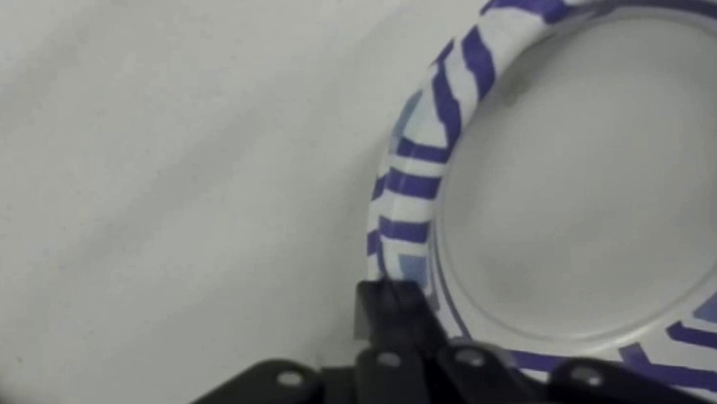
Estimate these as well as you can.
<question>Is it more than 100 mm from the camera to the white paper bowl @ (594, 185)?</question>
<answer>yep</answer>
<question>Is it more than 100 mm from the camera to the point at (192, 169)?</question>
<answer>yep</answer>
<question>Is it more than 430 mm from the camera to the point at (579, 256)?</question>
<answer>nope</answer>
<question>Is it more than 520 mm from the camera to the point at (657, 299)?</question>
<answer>nope</answer>
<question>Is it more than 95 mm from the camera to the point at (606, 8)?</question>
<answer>yep</answer>
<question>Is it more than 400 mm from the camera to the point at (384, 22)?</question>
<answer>nope</answer>
